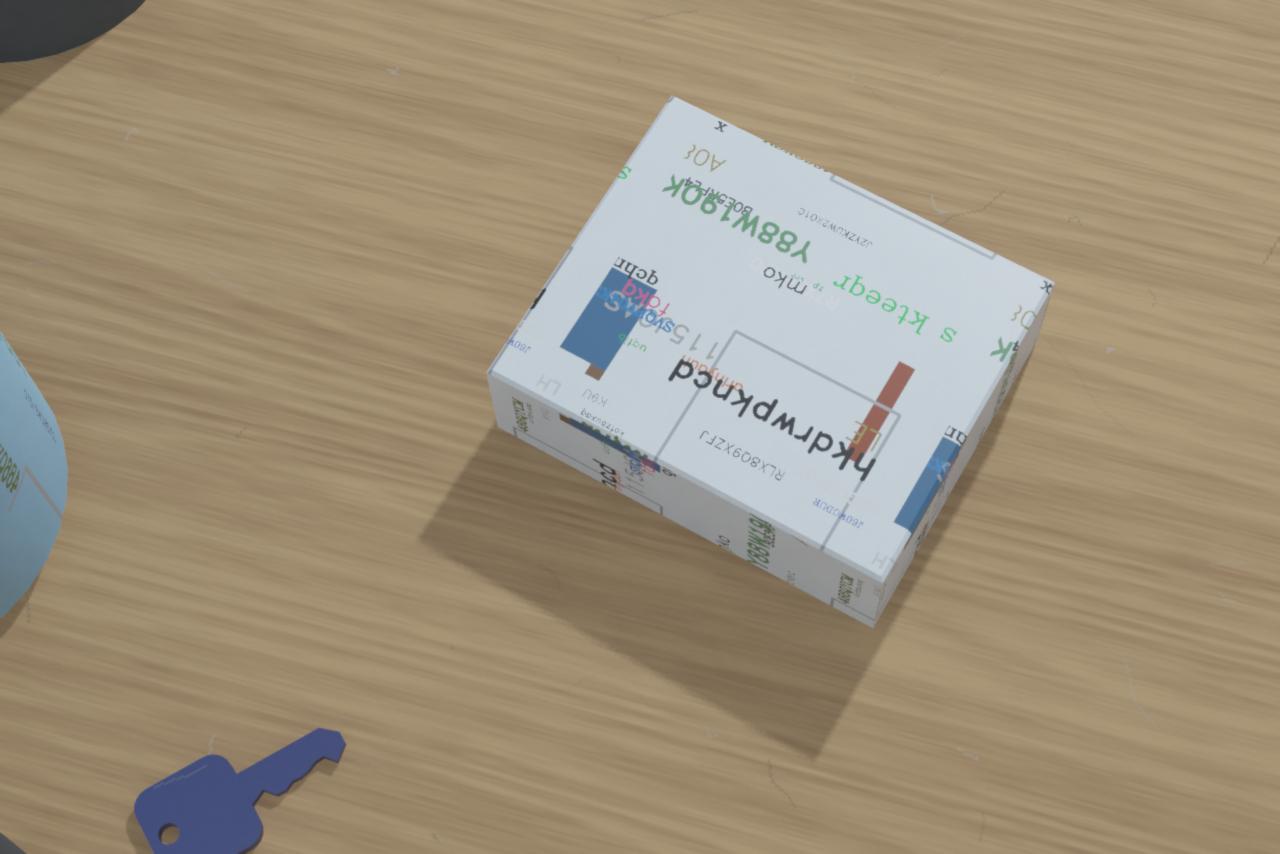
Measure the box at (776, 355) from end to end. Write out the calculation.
Actual size ≈ 8.7 cm
Opposite edges: (571, 245), (969, 458)
Apparent size = √((969 - 571)² + (458 - 245)²) = 451 px
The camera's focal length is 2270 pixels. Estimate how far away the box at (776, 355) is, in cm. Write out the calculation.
Distance = focal length · actual size / apparent size = 2270 · 8.7 / 451 = 43.8 cm
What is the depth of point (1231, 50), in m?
0.49
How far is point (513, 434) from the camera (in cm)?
45.5
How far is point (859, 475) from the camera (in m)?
0.42
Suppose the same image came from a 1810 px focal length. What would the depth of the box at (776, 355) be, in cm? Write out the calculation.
Distance = focal length · actual size / apparent size = 1810 · 8.7 / 451 = 34.9 cm
